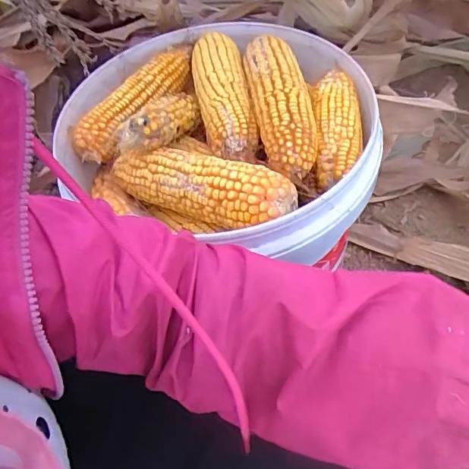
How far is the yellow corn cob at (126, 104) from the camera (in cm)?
47.9
